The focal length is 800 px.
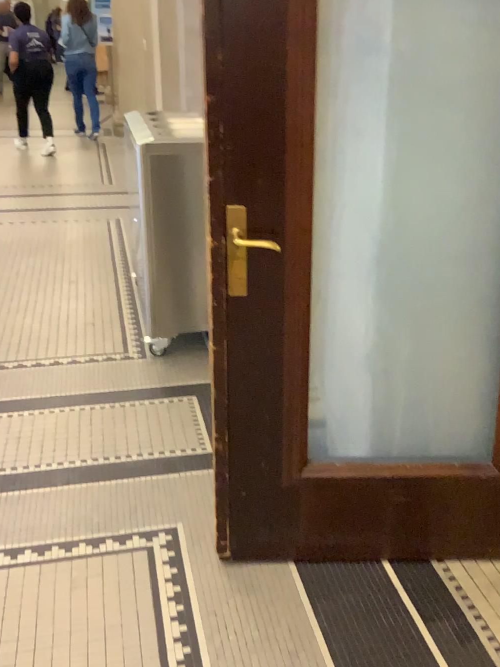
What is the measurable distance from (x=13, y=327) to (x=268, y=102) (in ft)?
8.89

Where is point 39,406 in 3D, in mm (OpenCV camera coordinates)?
(-880, 305, 3423)

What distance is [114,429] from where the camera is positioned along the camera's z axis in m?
3.23

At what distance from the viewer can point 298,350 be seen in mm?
2136

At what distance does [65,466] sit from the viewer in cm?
295

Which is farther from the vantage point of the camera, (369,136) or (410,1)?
(369,136)

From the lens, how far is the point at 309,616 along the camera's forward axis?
219 cm

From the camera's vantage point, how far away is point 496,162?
217 centimetres

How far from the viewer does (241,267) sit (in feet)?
6.69

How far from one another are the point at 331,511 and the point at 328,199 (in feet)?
3.24

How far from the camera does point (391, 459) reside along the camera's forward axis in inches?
99.6

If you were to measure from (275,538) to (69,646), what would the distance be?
636 millimetres

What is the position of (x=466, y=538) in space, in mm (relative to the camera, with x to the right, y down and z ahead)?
(647, 609, 2375)

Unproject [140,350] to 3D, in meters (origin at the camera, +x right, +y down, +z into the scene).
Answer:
(-0.53, 0.08, 3.91)

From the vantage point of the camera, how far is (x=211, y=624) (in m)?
2.17

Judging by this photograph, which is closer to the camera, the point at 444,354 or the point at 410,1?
the point at 410,1

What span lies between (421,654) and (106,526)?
1.06m

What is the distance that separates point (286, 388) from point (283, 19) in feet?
3.06

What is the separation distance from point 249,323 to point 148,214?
5.29 ft

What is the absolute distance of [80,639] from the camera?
2137 millimetres
